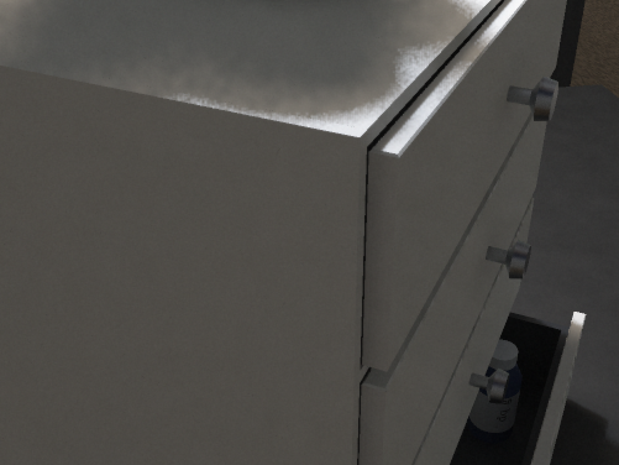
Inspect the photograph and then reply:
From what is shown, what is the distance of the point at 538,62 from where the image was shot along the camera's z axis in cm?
56.3

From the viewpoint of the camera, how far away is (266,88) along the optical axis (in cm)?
32.1

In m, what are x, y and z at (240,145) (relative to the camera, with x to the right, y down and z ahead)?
(-0.026, -0.033, 0.306)

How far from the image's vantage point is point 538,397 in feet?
2.703

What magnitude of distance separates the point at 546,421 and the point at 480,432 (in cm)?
12.8

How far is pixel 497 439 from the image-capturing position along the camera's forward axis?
30.28 inches

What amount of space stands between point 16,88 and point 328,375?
0.180 metres

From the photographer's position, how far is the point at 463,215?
43.2 cm

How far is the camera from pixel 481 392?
0.747 m

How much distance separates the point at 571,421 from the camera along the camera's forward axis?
80.8 cm

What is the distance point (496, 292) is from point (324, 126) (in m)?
0.383

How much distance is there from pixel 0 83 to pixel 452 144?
20.0 centimetres

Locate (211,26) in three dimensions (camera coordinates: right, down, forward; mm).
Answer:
(-47, -99, 386)

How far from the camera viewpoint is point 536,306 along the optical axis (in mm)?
973

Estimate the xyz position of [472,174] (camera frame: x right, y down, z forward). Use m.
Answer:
(0.090, -0.032, 0.429)

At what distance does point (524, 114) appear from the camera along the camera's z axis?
558 millimetres
